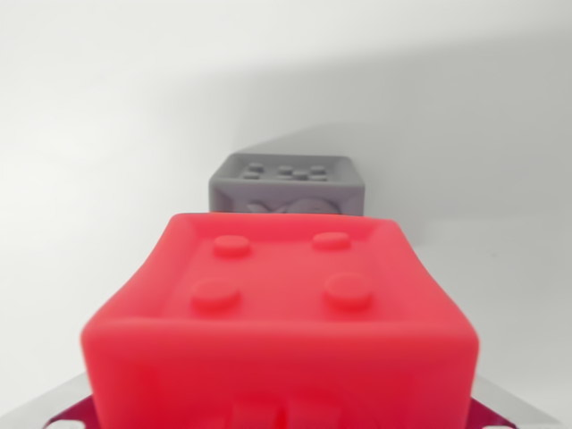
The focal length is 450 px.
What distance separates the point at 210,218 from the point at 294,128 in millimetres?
110

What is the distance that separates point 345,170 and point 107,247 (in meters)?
0.12

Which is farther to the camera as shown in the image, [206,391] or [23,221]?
[23,221]

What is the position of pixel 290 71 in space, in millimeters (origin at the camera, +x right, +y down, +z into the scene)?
(-1, -62, 193)

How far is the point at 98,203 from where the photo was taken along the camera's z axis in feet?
0.69

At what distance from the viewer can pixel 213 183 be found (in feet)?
0.50

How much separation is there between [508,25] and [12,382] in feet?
0.96

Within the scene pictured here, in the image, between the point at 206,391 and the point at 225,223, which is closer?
the point at 206,391

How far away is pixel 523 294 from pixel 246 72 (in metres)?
0.17

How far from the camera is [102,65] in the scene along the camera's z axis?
0.633 ft

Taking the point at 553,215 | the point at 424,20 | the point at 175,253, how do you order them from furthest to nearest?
the point at 553,215
the point at 424,20
the point at 175,253

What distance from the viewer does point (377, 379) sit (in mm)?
65

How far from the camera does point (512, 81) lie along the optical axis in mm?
194

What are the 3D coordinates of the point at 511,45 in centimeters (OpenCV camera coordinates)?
(9.1, -7.1, 19.0)

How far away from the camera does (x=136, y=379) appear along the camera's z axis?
0.07 m

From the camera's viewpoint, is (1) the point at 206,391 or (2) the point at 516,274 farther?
(2) the point at 516,274

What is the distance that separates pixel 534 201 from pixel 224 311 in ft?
0.62

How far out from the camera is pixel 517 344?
9.13 inches

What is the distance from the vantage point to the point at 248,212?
0.16 meters

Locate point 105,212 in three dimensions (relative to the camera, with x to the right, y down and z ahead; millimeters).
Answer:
(-87, -2, 212)

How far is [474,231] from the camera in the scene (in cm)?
21.4

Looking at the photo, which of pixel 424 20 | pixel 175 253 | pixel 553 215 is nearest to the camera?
pixel 175 253
